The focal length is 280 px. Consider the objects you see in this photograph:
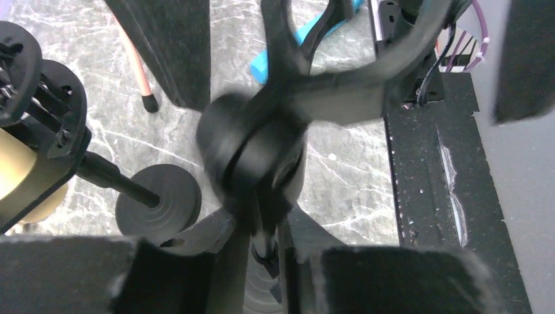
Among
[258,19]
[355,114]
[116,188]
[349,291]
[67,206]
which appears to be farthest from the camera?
[258,19]

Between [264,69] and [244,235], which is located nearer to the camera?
[244,235]

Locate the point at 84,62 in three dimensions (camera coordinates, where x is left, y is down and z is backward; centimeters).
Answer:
(33.6, -16.8, -48.8)

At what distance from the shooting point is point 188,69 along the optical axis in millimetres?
74

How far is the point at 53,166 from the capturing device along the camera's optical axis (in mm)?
118

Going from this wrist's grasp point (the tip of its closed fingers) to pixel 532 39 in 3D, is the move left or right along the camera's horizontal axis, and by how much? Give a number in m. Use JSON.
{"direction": "right", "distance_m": 0.055}

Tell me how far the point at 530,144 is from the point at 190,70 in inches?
17.47

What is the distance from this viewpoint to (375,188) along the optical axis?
35.3 cm

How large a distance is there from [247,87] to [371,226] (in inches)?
10.35

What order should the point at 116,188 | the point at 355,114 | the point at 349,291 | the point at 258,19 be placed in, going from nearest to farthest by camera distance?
the point at 349,291 → the point at 355,114 → the point at 116,188 → the point at 258,19

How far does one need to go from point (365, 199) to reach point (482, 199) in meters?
0.135

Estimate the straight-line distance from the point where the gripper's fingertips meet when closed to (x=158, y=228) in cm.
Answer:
24.8

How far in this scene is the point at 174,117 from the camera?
42.4 centimetres

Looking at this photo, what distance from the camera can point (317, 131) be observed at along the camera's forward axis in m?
0.393

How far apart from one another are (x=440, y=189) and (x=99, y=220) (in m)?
0.436

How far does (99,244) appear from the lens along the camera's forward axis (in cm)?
3.5

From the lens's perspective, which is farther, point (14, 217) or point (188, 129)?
point (188, 129)

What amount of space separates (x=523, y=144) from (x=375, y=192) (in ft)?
0.659

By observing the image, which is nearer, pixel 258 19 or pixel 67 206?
pixel 67 206

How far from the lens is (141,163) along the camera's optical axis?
0.397 metres

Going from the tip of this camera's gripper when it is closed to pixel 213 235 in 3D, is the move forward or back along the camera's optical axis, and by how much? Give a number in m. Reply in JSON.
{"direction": "back", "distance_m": 0.066}

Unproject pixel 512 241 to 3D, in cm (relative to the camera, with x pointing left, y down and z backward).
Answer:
(-26.3, 9.2, -31.2)

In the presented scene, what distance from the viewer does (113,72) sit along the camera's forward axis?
47.1cm

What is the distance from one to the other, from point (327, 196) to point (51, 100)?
0.294 m

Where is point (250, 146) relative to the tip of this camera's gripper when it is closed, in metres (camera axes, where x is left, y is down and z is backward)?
(-0.001, -0.020, 0.089)

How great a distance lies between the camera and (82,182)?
1.293 ft

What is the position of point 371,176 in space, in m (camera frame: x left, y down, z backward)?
(-0.121, 0.022, -0.360)
